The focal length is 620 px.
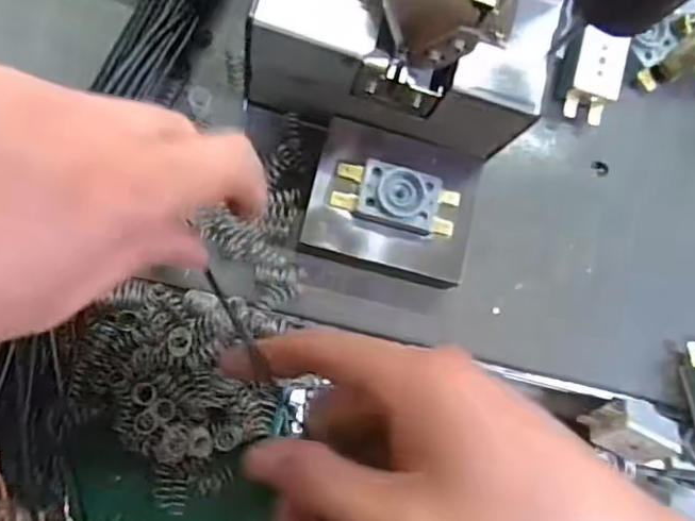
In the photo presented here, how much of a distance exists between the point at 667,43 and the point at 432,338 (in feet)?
0.694

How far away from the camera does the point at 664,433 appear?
32.5cm

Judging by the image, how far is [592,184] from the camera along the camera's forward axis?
13.73 inches

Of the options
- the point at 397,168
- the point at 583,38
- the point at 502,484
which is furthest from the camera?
the point at 583,38

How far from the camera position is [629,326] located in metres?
0.341

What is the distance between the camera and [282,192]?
307 mm

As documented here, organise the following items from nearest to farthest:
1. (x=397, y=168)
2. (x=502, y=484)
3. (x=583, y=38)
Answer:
(x=502, y=484) → (x=397, y=168) → (x=583, y=38)

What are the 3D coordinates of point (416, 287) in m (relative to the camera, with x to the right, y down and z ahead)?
(0.035, 0.014, 0.313)

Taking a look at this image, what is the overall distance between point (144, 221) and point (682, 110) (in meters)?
0.323

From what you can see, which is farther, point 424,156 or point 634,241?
point 634,241

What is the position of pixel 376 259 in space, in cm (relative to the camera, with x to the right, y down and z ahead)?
(1.4, 0.0, 29.6)

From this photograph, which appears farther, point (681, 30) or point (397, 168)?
point (681, 30)

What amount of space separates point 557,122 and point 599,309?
10.7 cm

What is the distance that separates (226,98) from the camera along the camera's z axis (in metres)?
0.317

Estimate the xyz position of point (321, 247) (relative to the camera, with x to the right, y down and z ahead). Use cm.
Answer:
(-1.2, -0.6, 29.2)

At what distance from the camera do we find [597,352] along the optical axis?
33.8cm

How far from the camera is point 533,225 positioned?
33.8 cm

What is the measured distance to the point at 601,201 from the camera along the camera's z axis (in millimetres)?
348

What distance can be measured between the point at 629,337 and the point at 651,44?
161mm

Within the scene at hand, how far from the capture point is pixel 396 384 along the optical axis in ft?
0.628

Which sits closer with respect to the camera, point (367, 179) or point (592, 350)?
point (367, 179)

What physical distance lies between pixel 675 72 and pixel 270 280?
25.3 cm

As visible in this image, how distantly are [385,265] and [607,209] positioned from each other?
13.9cm
